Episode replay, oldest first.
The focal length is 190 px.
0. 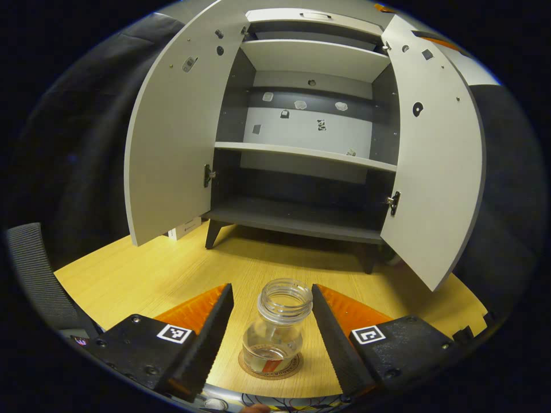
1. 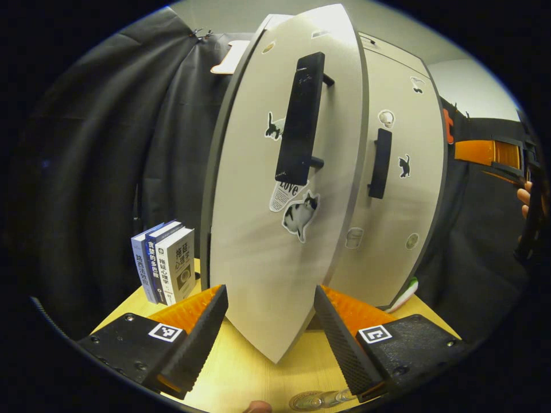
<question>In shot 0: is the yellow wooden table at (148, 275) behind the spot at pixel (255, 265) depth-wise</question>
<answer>No.</answer>
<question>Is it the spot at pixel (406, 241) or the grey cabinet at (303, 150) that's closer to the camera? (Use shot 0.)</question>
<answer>spot at pixel (406, 241)</answer>
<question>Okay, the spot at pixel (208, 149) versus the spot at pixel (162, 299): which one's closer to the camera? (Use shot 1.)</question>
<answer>spot at pixel (162, 299)</answer>
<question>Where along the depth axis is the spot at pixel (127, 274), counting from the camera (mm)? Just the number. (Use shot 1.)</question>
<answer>520</answer>
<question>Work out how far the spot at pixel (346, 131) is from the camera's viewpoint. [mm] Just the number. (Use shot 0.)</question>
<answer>602</answer>
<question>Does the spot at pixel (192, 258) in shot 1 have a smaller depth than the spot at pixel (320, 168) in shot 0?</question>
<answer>Yes.</answer>
